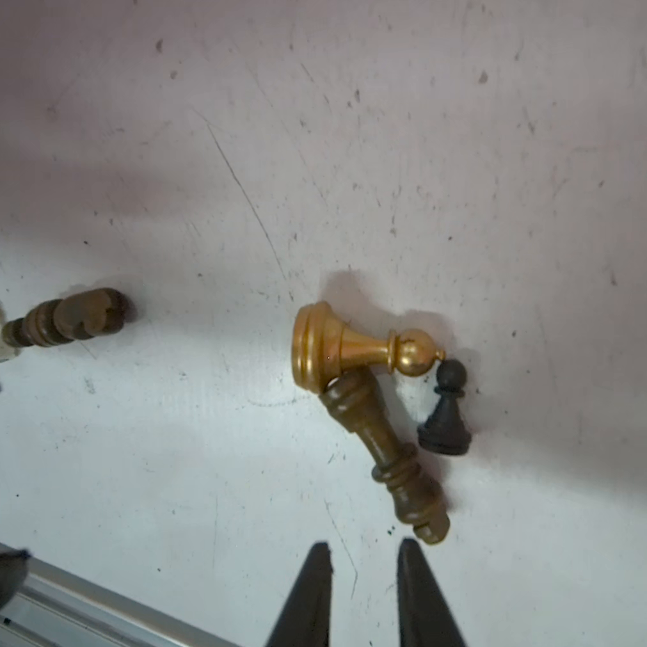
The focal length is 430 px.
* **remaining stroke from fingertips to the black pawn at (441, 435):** 3.5cm.
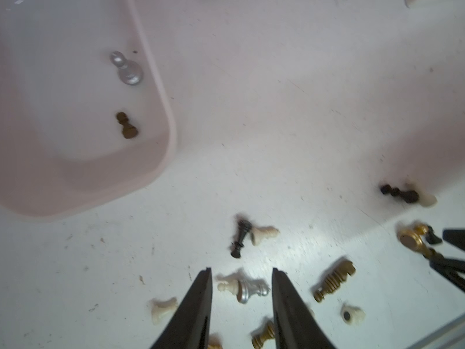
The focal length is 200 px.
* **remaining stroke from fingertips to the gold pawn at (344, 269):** 10.6cm.
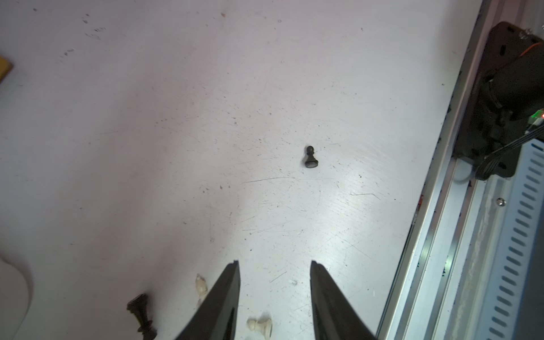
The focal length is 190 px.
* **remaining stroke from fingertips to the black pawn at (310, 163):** 13.4cm.
